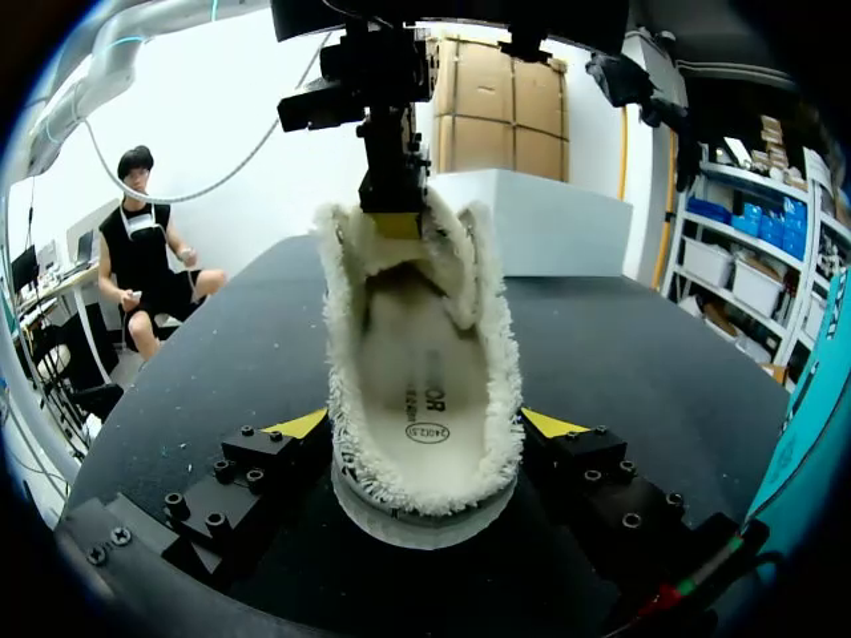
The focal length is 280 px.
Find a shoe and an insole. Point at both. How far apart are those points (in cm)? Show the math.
Shoe: at (423, 402), depth ≈ 11.8 cm
Insole: at (423, 371), depth ≈ 12.9 cm
Offset in the image plane ≈ 1.1 cm
Depth offset = 12.9 − 11.8 = 1.1 cm
Distance = √(offset in the image plane² + depth offset²) = √(1.1² + 1.1²) = 1.6 cm
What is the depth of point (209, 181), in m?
1.13
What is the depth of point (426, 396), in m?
0.12
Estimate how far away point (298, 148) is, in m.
1.19
